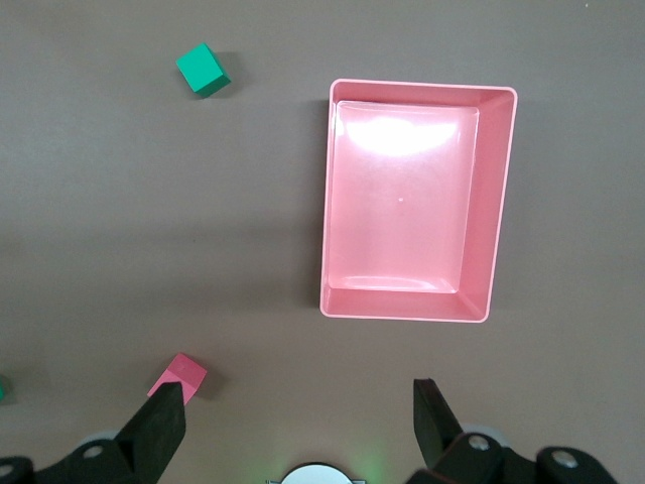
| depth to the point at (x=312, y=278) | 648 millimeters. |
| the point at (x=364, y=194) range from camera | 620 millimeters. |
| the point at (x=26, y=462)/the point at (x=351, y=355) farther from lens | The point at (x=351, y=355). |
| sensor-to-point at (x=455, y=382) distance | 684 millimeters. |
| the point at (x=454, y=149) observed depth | 604 millimeters. |
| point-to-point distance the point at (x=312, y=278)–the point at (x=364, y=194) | 162 millimeters. |
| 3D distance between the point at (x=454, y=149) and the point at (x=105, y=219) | 568 millimeters. |
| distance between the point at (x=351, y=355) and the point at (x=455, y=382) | 191 millimeters. |
